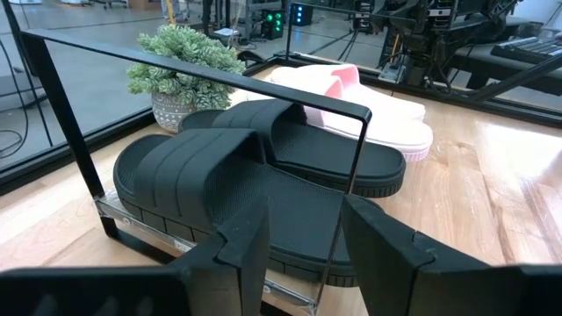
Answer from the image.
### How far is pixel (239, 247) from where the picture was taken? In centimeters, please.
6.6 centimetres.

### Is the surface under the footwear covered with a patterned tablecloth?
No, the footwear is on a bare, light wood-look surface.

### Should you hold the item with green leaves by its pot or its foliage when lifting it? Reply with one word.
Pot

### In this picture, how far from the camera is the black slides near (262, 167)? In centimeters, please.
25.0 centimetres.

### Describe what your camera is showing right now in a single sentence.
A pair of black slide sandals sits on a light wooden surface by a metal-framed rack, with pink slides and a potted plant behind them and my dark gripper fingers in the foreground.

